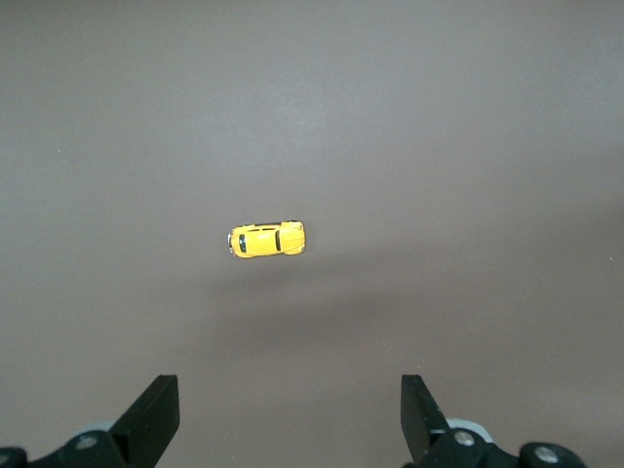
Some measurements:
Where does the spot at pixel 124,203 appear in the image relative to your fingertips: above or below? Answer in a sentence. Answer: The spot at pixel 124,203 appears above the fingertips in the image.
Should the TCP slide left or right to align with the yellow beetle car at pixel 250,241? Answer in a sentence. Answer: To line up with the yellow beetle car at pixel 250,241, the gripper must shift left.
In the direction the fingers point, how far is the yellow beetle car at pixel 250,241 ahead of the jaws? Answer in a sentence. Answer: Only counting the approach direction, the yellow beetle car at pixel 250,241 is forward of the fingertip plane by 0.371 metres.
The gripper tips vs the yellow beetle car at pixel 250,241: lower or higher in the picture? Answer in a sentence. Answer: In the picture, the gripper tips appear lower than the yellow beetle car at pixel 250,241.
